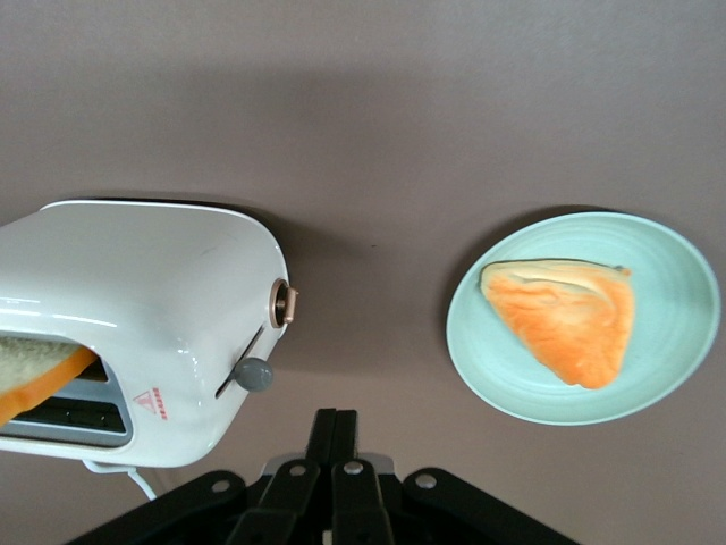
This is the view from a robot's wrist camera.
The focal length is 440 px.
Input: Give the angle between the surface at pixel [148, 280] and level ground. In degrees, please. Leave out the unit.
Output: 88
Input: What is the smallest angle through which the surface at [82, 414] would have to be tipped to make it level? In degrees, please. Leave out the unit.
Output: 12
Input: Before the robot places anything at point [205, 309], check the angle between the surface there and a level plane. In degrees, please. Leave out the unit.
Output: 85
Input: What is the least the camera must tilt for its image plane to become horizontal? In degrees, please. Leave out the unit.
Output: 28
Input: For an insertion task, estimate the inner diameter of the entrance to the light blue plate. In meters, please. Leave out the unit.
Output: 0.19
